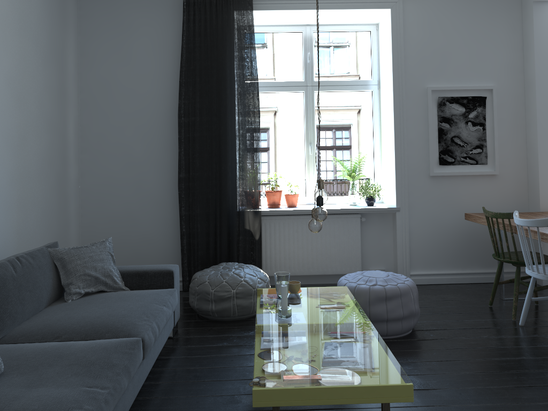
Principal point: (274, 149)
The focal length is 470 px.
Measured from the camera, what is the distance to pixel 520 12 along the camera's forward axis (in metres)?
4.78

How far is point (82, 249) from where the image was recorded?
3.21 meters

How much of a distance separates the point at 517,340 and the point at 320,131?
108 inches

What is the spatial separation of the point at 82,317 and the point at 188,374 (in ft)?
2.31

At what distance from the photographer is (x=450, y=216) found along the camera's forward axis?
471 centimetres

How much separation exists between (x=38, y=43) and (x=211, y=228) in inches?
86.1

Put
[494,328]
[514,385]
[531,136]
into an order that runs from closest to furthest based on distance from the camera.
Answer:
[514,385] < [494,328] < [531,136]

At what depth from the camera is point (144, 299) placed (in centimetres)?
296

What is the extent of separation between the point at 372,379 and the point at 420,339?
19.7 ft

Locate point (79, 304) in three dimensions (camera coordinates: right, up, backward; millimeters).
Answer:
(-1202, -960, -2912)

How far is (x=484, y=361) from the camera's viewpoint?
2.87 meters

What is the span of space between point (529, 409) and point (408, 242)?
238cm

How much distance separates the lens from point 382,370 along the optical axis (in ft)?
27.4

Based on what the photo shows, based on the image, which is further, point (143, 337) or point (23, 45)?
point (23, 45)

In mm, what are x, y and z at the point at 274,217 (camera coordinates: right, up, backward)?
(8, -672, -4682)

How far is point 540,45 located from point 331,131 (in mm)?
2201

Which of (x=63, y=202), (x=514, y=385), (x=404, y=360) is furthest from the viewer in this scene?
(x=63, y=202)

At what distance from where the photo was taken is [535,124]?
458 centimetres

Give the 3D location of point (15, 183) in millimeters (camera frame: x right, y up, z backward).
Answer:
(-1884, -248, -3438)

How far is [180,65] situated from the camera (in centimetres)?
469

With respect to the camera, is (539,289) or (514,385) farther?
(539,289)

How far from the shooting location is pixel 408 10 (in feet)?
15.6

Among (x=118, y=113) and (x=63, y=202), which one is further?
(x=118, y=113)
